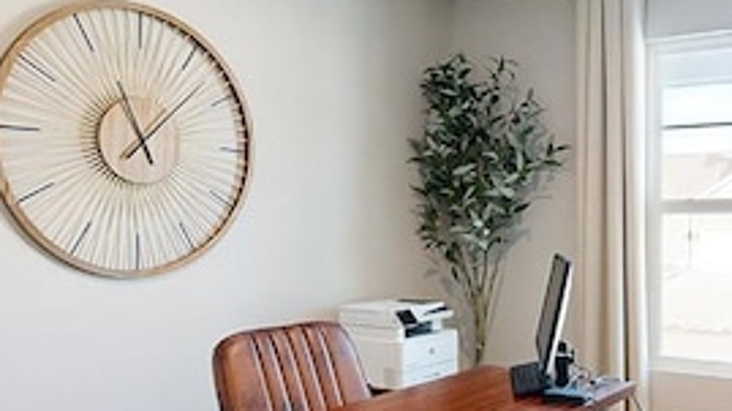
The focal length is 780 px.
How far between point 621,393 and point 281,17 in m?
2.13

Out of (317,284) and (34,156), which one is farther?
(317,284)

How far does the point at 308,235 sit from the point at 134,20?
1.12 m

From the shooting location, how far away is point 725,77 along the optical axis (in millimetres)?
3363

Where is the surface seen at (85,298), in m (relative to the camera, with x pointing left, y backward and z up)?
(0.89, -2.89, -0.31)

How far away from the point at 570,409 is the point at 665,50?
6.84ft

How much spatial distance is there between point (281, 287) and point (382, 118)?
1.01 meters

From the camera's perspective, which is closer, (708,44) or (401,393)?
(401,393)

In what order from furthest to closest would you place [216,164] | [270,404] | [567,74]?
[567,74]
[216,164]
[270,404]

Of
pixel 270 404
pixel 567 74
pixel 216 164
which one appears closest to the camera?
pixel 270 404

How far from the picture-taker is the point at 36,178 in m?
2.76

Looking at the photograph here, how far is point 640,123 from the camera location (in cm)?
347

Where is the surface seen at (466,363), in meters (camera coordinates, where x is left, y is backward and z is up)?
(-0.56, -4.18, -0.85)

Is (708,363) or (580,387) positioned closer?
(580,387)

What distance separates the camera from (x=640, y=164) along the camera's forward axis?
11.3 feet

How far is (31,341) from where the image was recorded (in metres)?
2.77

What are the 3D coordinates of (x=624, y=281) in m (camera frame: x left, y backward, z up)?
(-1.20, -3.43, -0.36)

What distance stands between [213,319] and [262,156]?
69 cm

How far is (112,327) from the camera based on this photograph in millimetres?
2951

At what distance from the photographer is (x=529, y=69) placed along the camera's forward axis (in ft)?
13.1

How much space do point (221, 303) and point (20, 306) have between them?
0.72 m

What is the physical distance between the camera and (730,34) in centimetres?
327

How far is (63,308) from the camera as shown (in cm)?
284
